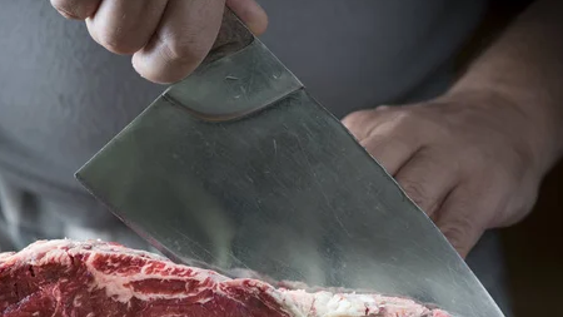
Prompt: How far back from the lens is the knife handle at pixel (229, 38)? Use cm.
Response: I'd say 60.5 cm.

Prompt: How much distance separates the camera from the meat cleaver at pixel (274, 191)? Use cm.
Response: 60.5 cm, roughly.

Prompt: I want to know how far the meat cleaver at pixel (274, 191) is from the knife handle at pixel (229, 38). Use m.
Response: roughly 0.072 m

